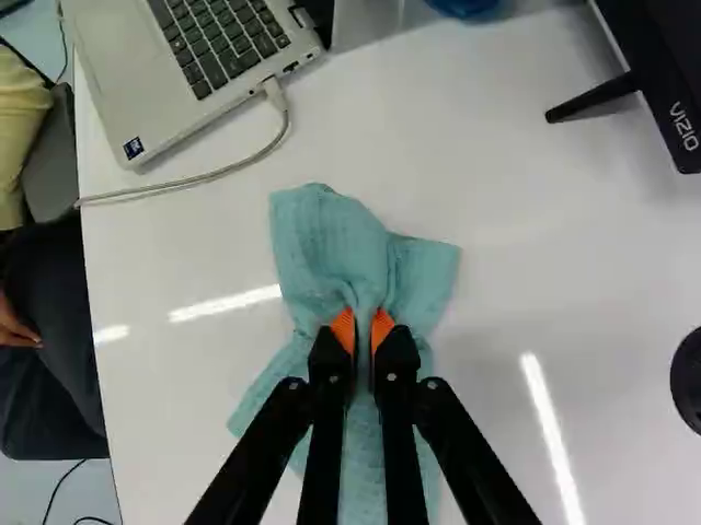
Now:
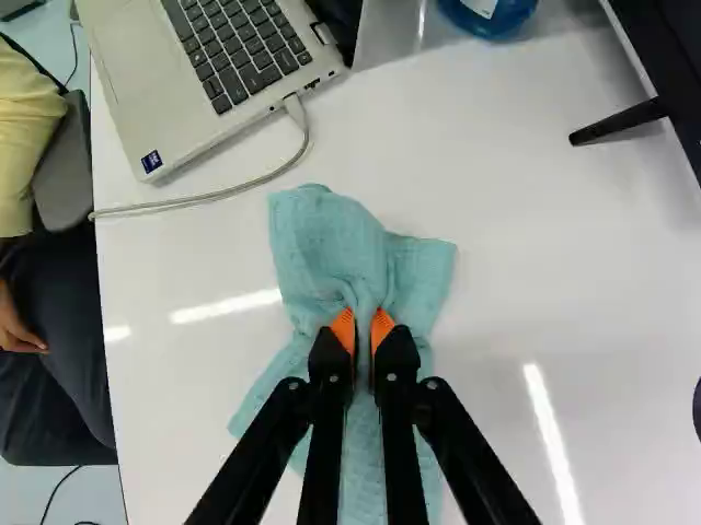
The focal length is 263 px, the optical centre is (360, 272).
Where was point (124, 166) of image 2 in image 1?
[107, 153]
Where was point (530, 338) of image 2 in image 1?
[507, 312]
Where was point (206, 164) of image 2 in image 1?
[188, 150]
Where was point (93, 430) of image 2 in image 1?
[91, 424]
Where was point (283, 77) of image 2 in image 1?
[261, 60]
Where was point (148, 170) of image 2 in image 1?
[130, 156]
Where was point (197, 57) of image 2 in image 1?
[177, 44]
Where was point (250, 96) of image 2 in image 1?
[229, 81]
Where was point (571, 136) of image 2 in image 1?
[547, 113]
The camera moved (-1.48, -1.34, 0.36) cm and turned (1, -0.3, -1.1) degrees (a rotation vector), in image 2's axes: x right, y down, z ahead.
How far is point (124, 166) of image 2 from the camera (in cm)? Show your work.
In image 1: (107, 153)
Lens distortion: too large to triangulate
Estimated depth ≈ 25.0 cm
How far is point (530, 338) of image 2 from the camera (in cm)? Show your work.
In image 1: (507, 312)
Lens distortion: small
Without the rotation = (507, 312) rotated by (-1, 0.3, 1.1) degrees = (508, 320)
Parallax in x = 508 − 530 = -22 px
Pixels from centre = 508 − 360 = 148 px
Depth = (focal length × move right − pixels from centre × move ahead) / parallax = (263 × (-1.48) − 148 × 0.36) / (-22) = (-389.24 − 53.28) / (-22) = -442.52 / (-22) = 20.1 cm
